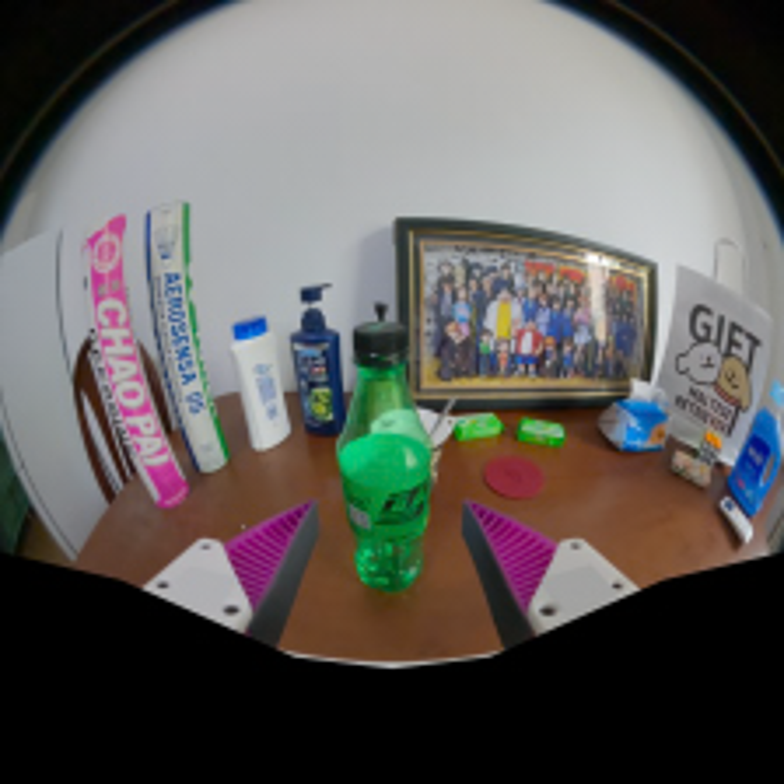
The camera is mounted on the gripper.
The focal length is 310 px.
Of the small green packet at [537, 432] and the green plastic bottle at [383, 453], the green plastic bottle is taller.
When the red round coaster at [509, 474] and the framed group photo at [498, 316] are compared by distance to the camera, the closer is the red round coaster.
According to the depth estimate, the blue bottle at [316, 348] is 439 mm from the camera.
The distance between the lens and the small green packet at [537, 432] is 464 mm.
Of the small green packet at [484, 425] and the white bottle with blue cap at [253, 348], the white bottle with blue cap is taller.
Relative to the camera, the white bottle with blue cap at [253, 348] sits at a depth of 407 mm.
